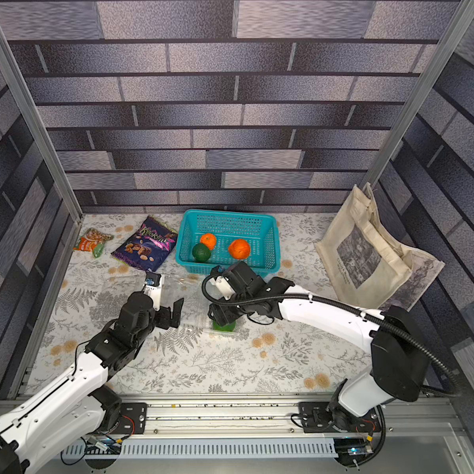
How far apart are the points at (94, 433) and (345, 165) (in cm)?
119.7
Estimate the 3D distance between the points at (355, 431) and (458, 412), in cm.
28.9
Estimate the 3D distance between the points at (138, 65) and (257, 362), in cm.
93.8
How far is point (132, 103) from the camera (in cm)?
90.4
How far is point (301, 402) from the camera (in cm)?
77.6
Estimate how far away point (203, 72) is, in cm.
84.9
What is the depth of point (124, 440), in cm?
72.3
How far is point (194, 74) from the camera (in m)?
0.850
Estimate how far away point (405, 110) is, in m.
0.907
